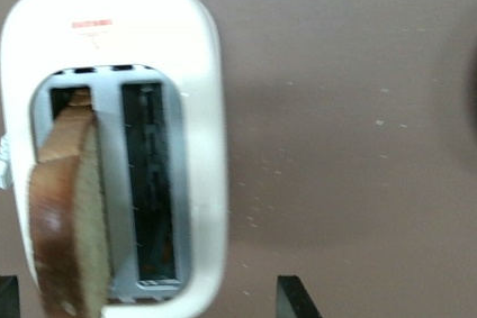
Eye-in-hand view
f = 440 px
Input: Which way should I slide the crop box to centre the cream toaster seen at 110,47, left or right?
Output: left
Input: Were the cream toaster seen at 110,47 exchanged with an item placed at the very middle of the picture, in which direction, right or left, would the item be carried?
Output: left
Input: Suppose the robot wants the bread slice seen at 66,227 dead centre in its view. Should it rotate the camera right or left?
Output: left
